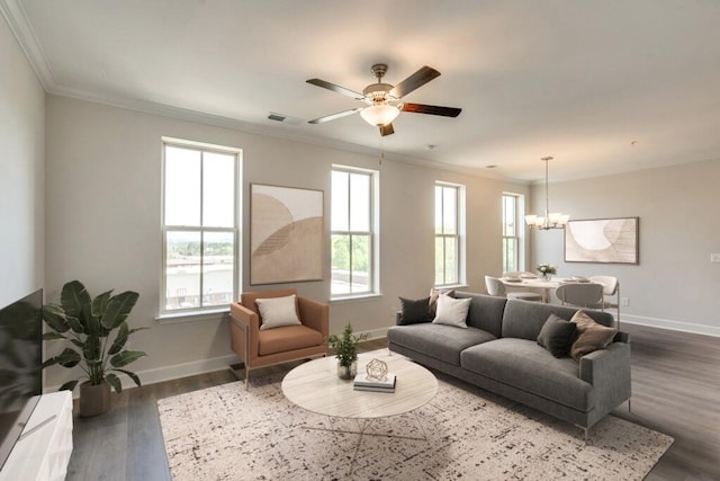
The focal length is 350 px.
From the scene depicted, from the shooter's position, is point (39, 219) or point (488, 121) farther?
point (488, 121)

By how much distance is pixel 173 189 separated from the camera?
12.7 feet

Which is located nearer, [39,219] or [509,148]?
[39,219]

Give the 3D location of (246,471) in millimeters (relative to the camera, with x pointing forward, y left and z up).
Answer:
(2197, 710, -1449)

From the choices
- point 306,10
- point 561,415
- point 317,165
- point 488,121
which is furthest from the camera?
point 317,165

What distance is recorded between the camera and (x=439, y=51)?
2559 mm

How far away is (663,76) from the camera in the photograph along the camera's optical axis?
9.50 feet

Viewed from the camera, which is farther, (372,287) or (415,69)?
(372,287)

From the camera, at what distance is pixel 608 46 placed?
2490mm

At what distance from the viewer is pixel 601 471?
218 cm

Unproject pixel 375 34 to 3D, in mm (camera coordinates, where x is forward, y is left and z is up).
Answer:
(2355, -102, 1386)

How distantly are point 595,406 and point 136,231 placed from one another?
429 centimetres

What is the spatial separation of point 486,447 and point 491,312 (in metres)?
1.69

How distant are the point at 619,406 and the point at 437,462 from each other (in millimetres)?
1866

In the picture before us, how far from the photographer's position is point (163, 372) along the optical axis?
364 cm

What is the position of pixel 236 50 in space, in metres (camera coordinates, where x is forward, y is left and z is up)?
(2.59, 0.91, 1.41)

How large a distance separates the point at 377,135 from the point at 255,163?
1605 millimetres

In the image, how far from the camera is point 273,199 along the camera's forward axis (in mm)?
4367

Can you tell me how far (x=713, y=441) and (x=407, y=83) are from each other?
335 centimetres

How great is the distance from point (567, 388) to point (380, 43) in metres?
2.81

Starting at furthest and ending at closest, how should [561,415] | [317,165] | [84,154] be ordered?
[317,165]
[84,154]
[561,415]

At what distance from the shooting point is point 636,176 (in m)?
6.31

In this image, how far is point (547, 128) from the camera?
14.1 feet
